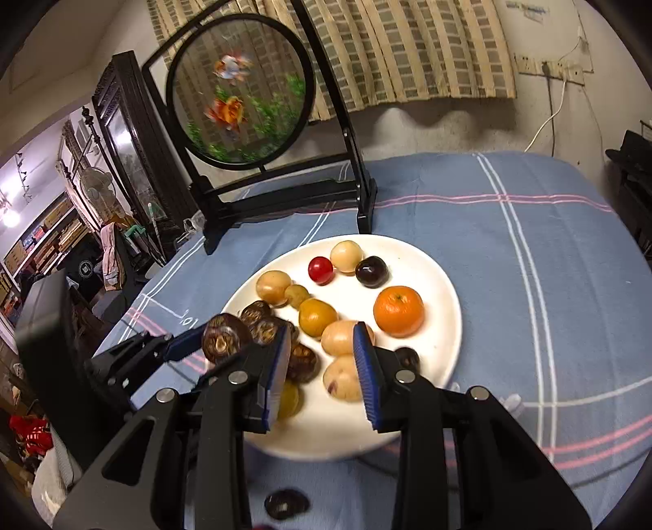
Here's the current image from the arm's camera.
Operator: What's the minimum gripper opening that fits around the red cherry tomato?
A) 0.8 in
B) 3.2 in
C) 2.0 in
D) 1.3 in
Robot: D)
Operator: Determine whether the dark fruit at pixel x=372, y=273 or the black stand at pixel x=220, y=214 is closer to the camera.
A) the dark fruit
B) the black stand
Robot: A)
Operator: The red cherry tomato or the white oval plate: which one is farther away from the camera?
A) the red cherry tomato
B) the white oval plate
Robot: A)
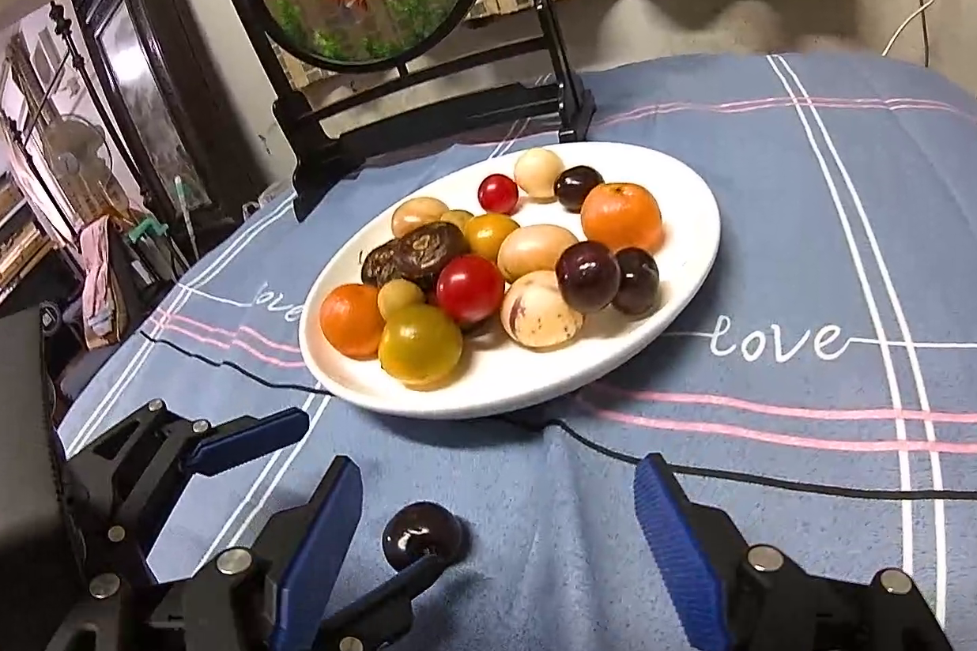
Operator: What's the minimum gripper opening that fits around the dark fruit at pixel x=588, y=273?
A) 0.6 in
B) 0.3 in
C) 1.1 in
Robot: C)
